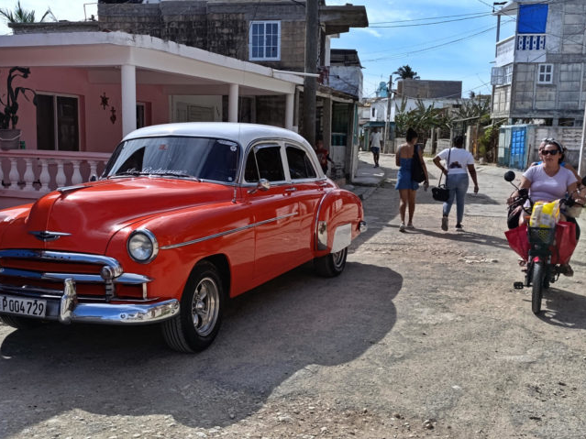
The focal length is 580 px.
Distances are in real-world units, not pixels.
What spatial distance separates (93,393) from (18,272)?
1.06 meters

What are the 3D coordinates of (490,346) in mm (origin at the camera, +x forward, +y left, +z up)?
(4775, -1614, -1044)

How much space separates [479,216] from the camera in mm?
12687

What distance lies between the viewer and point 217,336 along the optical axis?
16.1ft

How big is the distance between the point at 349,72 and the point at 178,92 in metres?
12.2

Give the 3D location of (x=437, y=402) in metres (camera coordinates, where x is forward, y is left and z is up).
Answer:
(3.74, -0.93, -1.18)

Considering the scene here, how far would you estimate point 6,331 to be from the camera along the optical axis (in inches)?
199

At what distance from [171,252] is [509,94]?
32.4m

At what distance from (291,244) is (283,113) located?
519 inches

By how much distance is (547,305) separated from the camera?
19.9ft

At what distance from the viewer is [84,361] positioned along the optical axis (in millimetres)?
4358

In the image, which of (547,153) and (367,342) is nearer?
(367,342)

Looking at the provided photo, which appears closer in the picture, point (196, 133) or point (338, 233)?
point (196, 133)

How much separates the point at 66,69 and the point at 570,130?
23183 mm

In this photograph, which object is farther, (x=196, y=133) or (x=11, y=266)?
(x=196, y=133)

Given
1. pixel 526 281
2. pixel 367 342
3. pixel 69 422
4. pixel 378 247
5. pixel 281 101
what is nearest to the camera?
pixel 69 422

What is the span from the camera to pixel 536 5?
30903 mm

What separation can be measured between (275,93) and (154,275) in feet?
37.9

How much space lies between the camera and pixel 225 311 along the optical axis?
5710 mm

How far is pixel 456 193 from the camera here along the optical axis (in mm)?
10606

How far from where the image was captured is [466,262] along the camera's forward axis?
814 cm

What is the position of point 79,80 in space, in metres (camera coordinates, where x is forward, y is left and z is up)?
(12.18, 4.45, 2.90)

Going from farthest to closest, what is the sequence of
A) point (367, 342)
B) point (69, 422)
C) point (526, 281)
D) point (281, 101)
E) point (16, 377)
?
point (281, 101) > point (526, 281) > point (367, 342) > point (16, 377) > point (69, 422)
